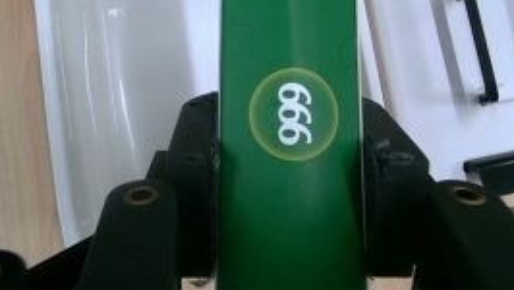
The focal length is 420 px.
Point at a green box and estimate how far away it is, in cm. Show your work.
Pixel: (292, 287)
Endpoints: (221, 107), (358, 107)
Apparent size = 358 − 221 = 137 px
True size ≈ 2.8 cm
Distance = focal length × true size / apparent size = 420 × 2.8 / 137 = 8.6 cm
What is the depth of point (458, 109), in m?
0.352
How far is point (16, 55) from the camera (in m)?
0.332
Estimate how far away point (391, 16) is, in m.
0.351
